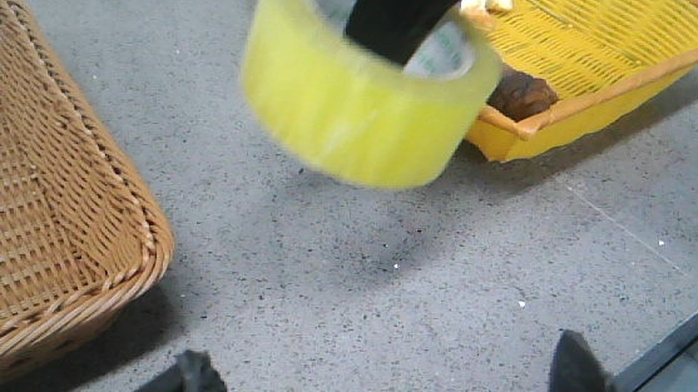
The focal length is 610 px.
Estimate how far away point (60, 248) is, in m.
0.353
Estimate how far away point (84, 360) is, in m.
0.321
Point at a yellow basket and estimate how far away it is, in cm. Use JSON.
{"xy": [608, 48], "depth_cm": 57.5}
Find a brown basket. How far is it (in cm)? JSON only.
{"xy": [84, 229], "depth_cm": 34.8}
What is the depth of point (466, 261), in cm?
39.1
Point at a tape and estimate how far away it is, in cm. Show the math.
Pixel: (377, 123)
Edges: (244, 59), (474, 116)
Apparent span = √((474 - 244)² + (116 - 59)²) = 237 px
Real span ≈ 10.1 cm
Distance = focal length × real span / apparent span = 610 × 10.1 / 237 = 26.0 cm
